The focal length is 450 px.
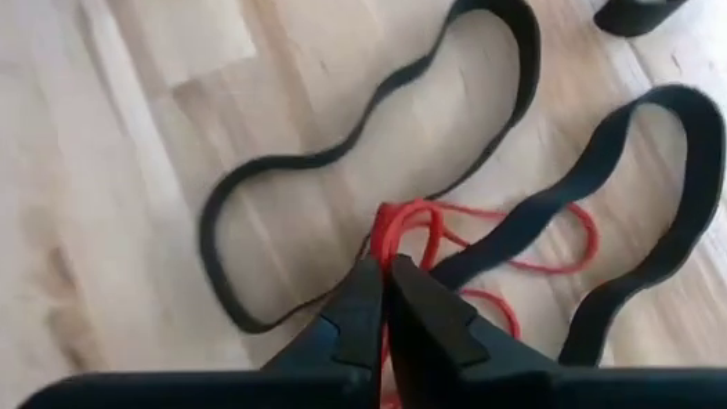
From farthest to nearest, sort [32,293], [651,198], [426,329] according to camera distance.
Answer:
1. [651,198]
2. [32,293]
3. [426,329]

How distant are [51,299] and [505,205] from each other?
0.159 metres

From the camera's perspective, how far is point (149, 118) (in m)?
0.156

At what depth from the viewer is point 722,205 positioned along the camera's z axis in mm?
169

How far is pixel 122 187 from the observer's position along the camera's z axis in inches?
5.98

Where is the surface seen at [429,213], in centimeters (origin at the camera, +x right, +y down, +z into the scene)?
(2.2, 0.3, 15.5)

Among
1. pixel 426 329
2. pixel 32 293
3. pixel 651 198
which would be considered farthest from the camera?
pixel 651 198

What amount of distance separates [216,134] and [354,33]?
6.3 centimetres

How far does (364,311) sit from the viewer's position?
7.4 cm

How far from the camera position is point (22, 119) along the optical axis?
152 mm

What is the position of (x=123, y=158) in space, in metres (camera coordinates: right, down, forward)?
(-0.084, -0.016, 0.153)

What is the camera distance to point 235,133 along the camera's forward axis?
6.20 inches

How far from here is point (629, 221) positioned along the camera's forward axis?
0.538 feet

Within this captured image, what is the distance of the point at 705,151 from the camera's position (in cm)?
16.1

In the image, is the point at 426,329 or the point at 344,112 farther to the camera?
the point at 344,112

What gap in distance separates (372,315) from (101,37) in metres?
0.151

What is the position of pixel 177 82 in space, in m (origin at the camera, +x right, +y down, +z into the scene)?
(-0.067, -0.044, 0.158)

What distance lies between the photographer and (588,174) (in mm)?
162

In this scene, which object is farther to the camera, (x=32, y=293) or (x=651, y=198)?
(x=651, y=198)

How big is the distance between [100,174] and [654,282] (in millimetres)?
191

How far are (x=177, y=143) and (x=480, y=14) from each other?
12.2 centimetres

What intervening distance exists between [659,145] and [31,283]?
228mm
